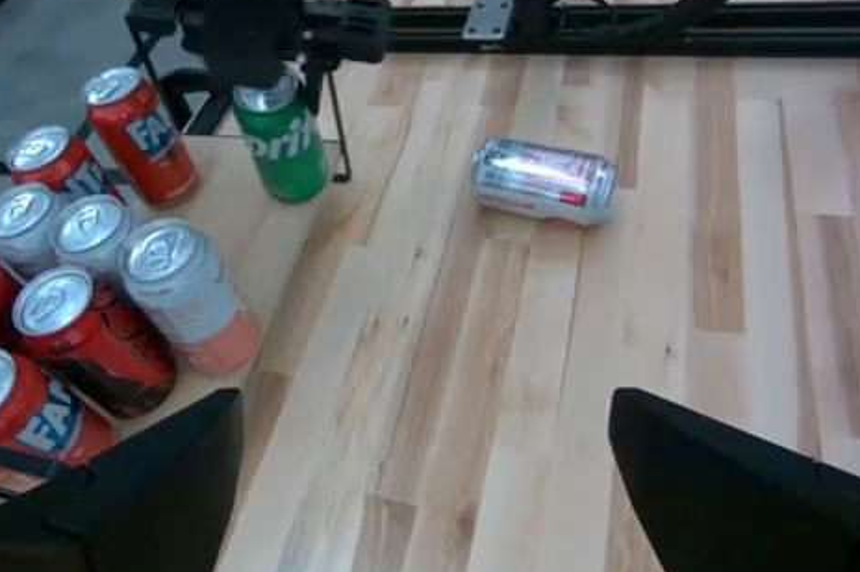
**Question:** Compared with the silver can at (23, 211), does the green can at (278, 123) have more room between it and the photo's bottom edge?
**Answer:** yes

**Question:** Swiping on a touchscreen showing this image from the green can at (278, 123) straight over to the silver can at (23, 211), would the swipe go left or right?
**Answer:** left

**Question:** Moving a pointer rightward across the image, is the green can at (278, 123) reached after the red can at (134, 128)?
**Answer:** yes

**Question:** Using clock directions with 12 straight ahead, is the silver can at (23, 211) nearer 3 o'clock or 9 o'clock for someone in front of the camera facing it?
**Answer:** 3 o'clock

